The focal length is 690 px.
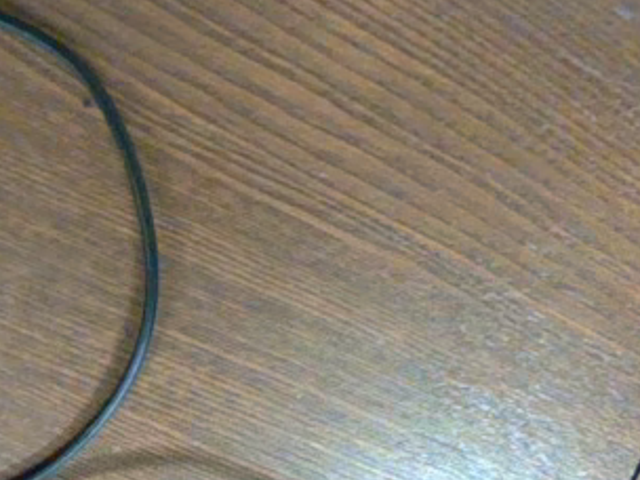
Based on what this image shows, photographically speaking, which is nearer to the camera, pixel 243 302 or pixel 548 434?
pixel 243 302

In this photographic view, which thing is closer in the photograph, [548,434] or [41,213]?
[41,213]

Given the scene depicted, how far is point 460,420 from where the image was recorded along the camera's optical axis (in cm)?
21.2

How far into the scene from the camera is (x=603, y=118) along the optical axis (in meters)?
0.202

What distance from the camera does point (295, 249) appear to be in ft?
0.633

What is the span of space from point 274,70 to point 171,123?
0.031 meters

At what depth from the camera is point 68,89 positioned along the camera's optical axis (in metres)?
0.175

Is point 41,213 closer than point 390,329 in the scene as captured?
Yes

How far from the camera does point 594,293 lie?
0.212 m

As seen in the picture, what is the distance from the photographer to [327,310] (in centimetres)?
19.8

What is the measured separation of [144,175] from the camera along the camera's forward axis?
18.2cm

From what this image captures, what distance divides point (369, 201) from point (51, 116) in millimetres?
87

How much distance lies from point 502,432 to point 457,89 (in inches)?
4.24

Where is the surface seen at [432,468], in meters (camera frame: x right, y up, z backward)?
(0.035, -0.072, -0.213)

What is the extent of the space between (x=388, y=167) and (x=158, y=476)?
0.111m

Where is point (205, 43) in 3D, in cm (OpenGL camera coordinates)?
(-3.0, 5.1, -17.9)

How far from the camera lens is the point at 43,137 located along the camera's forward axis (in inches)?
6.93

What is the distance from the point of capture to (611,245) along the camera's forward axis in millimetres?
210

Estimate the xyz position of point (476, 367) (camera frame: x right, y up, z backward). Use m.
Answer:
(0.048, -0.039, -0.210)

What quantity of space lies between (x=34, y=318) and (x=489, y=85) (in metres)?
0.141

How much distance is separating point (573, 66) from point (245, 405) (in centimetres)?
13.7
